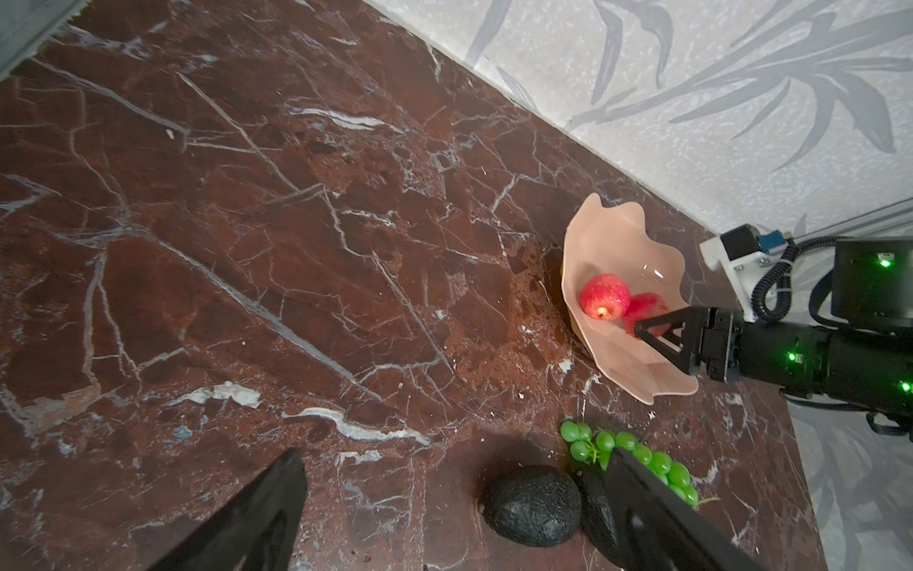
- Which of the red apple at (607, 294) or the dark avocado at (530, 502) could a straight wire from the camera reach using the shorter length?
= the dark avocado
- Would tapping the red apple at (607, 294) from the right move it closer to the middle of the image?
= yes
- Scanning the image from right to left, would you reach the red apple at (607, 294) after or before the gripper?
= before
